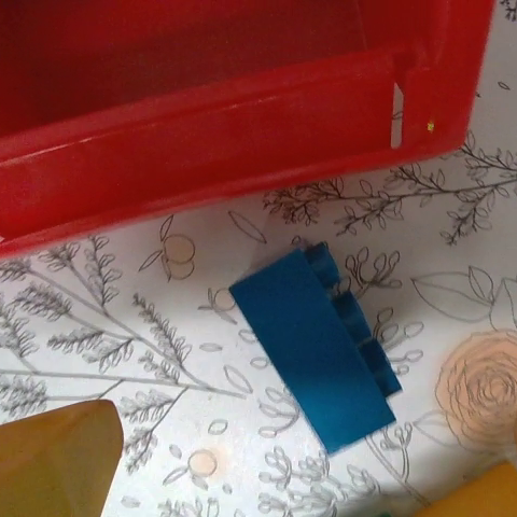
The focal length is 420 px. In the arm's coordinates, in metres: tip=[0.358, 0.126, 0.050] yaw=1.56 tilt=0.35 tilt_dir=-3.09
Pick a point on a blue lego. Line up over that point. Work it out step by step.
Blue lego: at (317, 339)
Going straight down, the gripper lands at: (319, 406)
Gap right in the image ≈ 0.000 m
Gap up in the image ≈ 0.016 m
Image right, in the arm's axes = (cos(yaw), sin(yaw)) = (cos(1.56), sin(1.56)) = (0.011, 1.000)
Image up, in the arm's axes = (-sin(yaw), cos(yaw)) = (-1.000, 0.011)
Move = gap right * image right + gap up * image up = 0.000 * (0.011, 1.000) + 0.016 * (-1.000, 0.011) = (-0.016, 0.000) m
Goal = tip + move = (0.358, 0.126) + (-0.016, 0.000) = (0.342, 0.126) m
Length of the move = sqrt((-0.016)^2 + 0.000^2) = 0.016 m
Lined up to begin with (within 0.02 m)? 0.016 < 0.02, so yes
